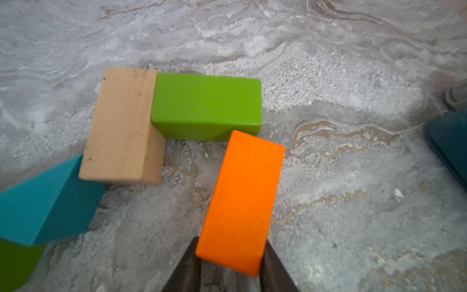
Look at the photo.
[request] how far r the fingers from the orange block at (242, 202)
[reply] Something like 1.4 inches.
